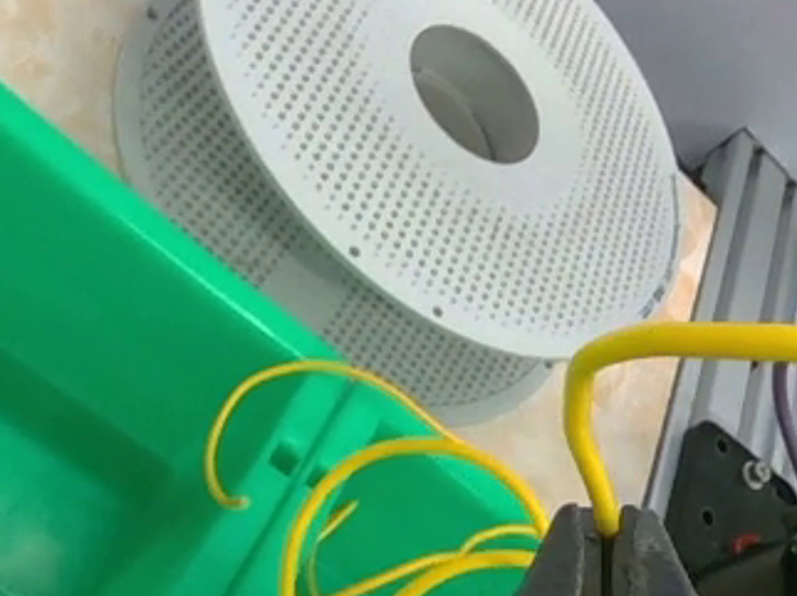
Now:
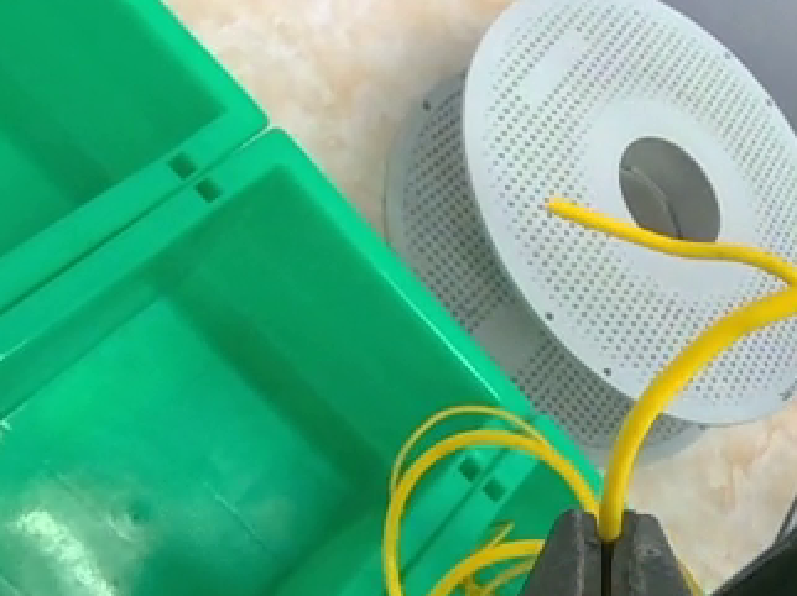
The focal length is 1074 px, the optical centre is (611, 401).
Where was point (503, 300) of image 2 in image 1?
[291, 246]
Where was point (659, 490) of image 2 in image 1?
[512, 445]
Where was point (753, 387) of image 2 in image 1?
[608, 308]
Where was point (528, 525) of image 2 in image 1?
[372, 516]
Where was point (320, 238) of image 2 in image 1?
[22, 179]
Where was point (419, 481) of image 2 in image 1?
[219, 485]
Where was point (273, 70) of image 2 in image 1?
out of view
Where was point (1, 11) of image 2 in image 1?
out of view
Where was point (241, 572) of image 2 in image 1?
out of view
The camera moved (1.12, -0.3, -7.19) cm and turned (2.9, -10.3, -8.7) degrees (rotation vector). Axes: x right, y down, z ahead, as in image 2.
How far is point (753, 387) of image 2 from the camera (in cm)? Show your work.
Same point in image 1: (608, 308)
Lens distortion: small
With the camera's turn undone = (608, 308) rotated by (-2.9, 10.3, 8.7) degrees = (812, 377)
Shift in x = 812 − 753 = 59 px
Pixels from centre = 812 − 611 = 201 px
Depth = (focal length × move right − pixels from centre × move ahead) ÷ shift = (1074 × 1.12 − 201 × (-7.19)) ÷ 59 = (1202.88 − (-1445.19)) ÷ 59 = 2648.07 ÷ 59 = 44.9 cm
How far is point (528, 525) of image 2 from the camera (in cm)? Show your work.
Same point in image 1: (372, 516)
Lens distortion: small
With the camera's turn undone = (372, 516) rotated by (-2.9, 10.3, 8.7) degrees = (549, 545)
Shift in x = 549 − 528 = 21 px
Pixels from centre = 549 − 611 = -62 px
Depth = (focal length × move right − pixels from centre × move ahead) ÷ shift = (1074 × 1.12 − (-62) × (-7.19)) ÷ 21 = (1202.88 − 445.78) ÷ 21 = 757.1 ÷ 21 = 36.1 cm
